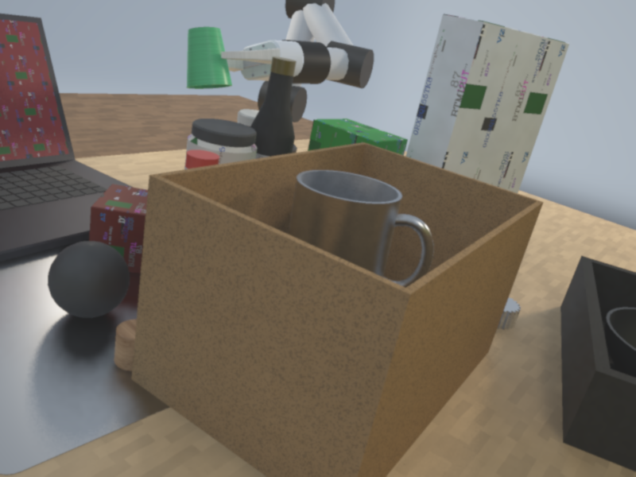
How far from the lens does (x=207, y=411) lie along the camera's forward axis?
1.317 ft

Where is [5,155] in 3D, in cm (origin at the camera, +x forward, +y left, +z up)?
(77.9, 43.2, 11.5)

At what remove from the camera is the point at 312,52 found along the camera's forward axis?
35.76 inches

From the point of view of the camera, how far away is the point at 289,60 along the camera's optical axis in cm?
68.1

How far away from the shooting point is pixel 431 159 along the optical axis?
64.7 cm

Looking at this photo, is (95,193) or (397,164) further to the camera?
(95,193)

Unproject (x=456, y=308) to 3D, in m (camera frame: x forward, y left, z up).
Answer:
(0.391, -0.096, -0.048)

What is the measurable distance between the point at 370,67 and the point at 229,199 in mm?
639

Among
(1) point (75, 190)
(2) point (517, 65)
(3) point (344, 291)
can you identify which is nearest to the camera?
(3) point (344, 291)

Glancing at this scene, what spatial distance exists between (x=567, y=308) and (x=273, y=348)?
47.3 centimetres

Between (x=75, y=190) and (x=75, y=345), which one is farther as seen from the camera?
(x=75, y=190)

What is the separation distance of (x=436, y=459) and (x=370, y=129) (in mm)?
406

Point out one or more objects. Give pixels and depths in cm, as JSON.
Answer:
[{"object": "ball", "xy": [88, 279], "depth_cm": 47.4}, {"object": "cup", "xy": [207, 60], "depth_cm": 79.4}]

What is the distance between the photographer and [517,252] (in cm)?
51.3

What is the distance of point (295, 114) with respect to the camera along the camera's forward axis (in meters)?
1.088

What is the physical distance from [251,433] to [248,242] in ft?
0.439

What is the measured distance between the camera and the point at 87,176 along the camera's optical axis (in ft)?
2.649

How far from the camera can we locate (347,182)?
0.516m
